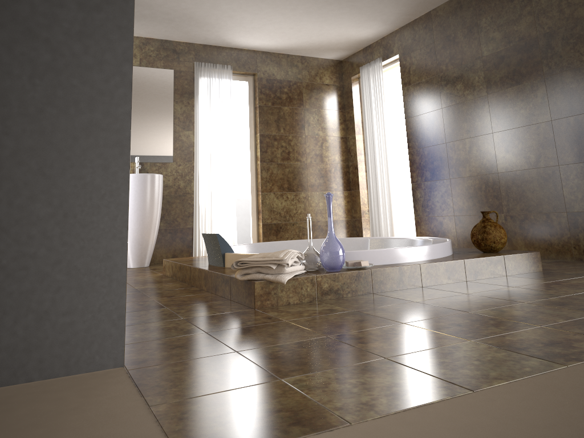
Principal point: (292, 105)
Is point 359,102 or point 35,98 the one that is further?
point 359,102

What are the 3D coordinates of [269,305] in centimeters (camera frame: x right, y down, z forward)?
(-11, 95, 233)

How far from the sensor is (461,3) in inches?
192

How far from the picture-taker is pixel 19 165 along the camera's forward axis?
146 cm

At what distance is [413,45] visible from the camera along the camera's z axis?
5476 millimetres

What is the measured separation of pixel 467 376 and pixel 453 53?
406 cm

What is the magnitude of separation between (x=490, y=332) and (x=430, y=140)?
3.59m

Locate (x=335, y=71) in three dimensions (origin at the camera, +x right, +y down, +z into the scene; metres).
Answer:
(0.60, -0.47, 6.73)

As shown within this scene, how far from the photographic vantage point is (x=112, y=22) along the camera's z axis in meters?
1.68

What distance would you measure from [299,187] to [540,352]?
474 centimetres

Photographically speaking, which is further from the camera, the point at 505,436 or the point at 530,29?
the point at 530,29

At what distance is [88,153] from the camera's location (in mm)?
1553

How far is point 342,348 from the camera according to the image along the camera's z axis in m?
1.56

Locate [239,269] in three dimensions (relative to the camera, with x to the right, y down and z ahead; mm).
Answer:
(-263, 816, 2455)

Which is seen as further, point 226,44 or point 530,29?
point 226,44

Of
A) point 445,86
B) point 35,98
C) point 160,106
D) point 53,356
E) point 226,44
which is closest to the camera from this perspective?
point 53,356

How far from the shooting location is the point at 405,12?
5.29 metres

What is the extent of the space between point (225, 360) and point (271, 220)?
4407 millimetres

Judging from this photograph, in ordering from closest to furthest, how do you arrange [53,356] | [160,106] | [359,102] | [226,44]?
[53,356] < [160,106] < [226,44] < [359,102]

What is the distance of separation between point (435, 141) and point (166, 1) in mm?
3040

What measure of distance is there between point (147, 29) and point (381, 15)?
8.41ft

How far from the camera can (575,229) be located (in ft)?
12.1

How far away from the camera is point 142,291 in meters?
3.10
